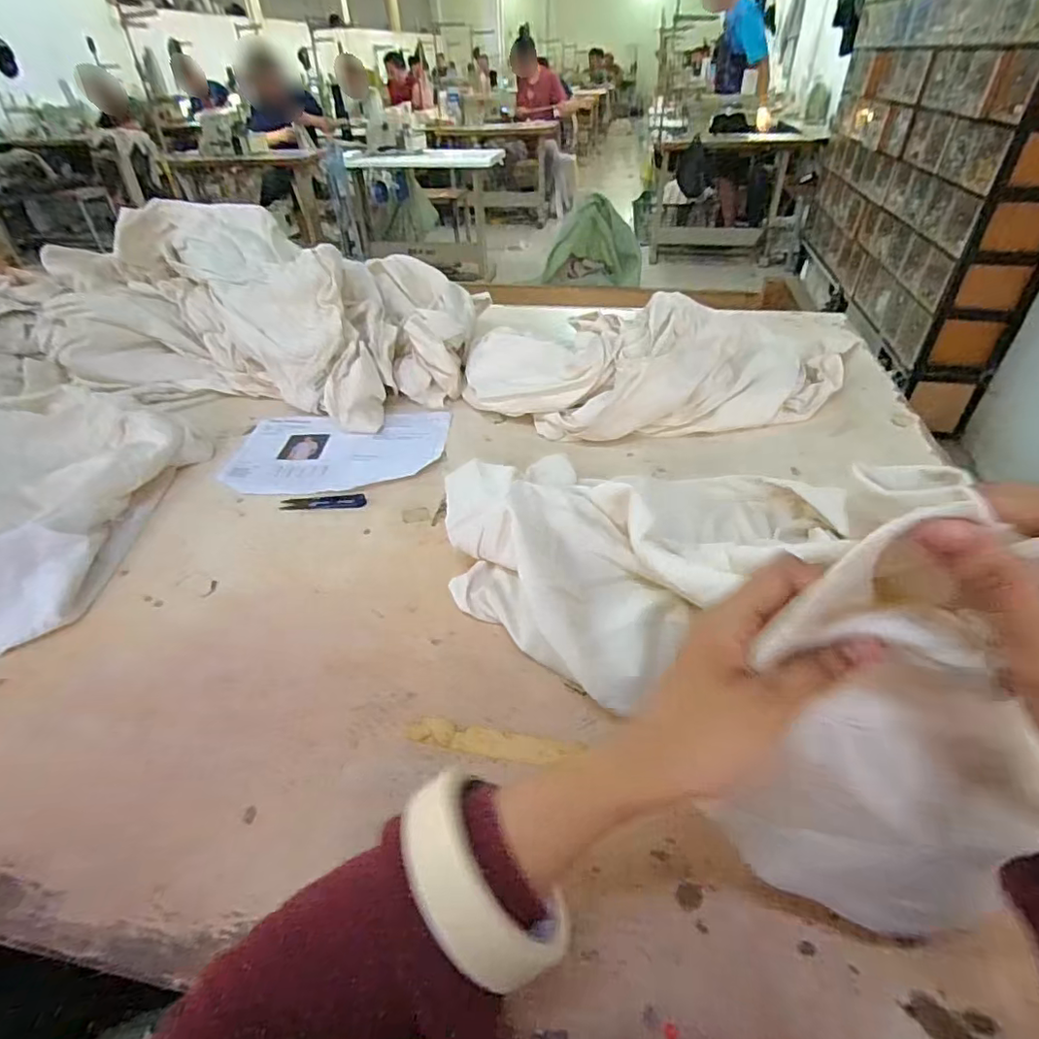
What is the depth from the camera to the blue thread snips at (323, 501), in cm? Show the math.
Opposite edges: (280, 506), (366, 500)
Physical span parallel to the image plane ≈ 10.9 cm
Span in the image = √((366 − 280)² + (506 − 500)²) = 86 px
Focal length ≈ 560 px
Distance from the camera = focal length × physical span ÷ span in the image = 560 × 10.9 ÷ 86 = 71.0 cm
